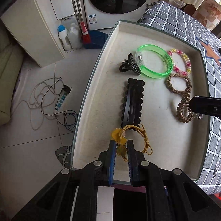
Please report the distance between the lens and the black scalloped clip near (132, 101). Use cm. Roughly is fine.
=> Around 16cm.
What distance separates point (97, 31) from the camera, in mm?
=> 835mm or so.
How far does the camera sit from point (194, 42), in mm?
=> Roughly 204mm from the viewpoint.
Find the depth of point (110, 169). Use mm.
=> It's 73mm away.
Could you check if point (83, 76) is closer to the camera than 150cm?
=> Yes.
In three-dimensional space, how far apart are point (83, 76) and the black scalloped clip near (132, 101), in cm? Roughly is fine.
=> My estimate is 74cm.
